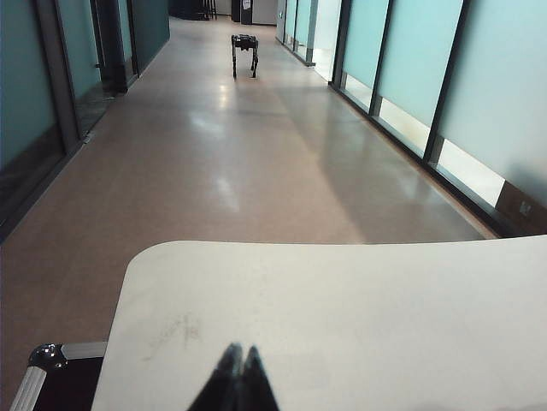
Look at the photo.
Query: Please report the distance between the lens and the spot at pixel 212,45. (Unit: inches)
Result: 245.4in
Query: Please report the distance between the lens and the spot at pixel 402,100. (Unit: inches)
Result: 118.1in
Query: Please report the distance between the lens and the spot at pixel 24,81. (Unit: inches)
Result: 73.5in
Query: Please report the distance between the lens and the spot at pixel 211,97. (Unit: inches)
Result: 155.0in
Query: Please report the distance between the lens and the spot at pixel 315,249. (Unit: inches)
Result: 16.5in
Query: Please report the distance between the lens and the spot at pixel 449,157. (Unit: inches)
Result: 98.8in
